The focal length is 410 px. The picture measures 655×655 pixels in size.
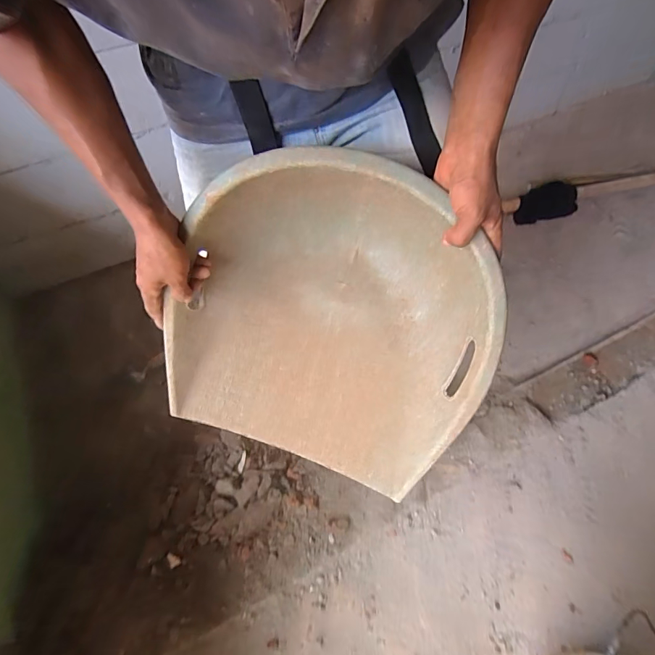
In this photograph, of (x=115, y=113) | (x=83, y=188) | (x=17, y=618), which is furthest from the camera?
(x=83, y=188)

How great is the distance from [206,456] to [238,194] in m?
0.688

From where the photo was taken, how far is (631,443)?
37.85 inches

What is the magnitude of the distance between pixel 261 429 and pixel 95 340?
81.1cm

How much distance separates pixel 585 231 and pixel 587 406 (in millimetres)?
680

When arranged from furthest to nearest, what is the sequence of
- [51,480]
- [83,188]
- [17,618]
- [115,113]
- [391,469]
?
1. [83,188]
2. [51,480]
3. [17,618]
4. [391,469]
5. [115,113]

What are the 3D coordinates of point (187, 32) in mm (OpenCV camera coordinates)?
(-92, -194, 271)

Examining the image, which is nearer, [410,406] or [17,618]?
[410,406]

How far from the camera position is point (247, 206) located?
0.532 meters

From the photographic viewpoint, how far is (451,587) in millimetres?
826

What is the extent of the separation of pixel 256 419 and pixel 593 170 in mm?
1664

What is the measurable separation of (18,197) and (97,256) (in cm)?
24.2

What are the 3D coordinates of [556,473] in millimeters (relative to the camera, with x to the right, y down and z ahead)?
(522, 332, 936)

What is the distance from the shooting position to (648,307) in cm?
117.5

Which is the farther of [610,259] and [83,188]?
[610,259]

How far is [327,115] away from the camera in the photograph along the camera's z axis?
0.514 meters

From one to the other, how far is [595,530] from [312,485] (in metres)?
0.614

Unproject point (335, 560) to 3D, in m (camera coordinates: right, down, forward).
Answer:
(0.016, 0.477, 0.843)

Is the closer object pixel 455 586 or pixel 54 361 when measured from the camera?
pixel 455 586

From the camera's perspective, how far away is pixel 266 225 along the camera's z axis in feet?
1.903

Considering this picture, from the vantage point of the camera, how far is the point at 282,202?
1.781 ft

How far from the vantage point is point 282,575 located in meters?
0.827

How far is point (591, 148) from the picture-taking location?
1.627m
